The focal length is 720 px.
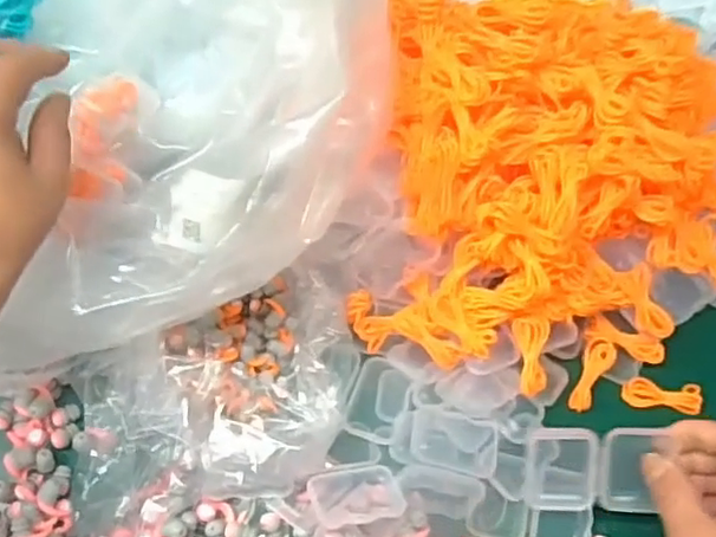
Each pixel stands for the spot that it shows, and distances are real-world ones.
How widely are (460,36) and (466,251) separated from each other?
127mm

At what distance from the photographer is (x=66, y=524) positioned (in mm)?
418

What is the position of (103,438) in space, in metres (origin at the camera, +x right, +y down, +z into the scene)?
(-0.166, 0.110, 0.437)

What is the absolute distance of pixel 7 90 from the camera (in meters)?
0.309

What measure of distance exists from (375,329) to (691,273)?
20.3 centimetres

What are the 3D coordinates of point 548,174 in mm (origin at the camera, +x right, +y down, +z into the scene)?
(109, -52, 460)

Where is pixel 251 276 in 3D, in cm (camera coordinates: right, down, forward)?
(-6.0, 0.6, 38.9)

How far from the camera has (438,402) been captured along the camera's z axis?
458 mm

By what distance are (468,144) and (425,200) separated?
0.040 m

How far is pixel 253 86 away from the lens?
0.447 metres

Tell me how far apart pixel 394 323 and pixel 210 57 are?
0.718 feet

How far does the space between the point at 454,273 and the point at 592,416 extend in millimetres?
138

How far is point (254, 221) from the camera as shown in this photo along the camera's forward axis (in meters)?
0.382

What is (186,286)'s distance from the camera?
37.1 cm

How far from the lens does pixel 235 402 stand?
0.450 m

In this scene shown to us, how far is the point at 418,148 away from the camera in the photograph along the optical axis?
0.454m

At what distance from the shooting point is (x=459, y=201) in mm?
463
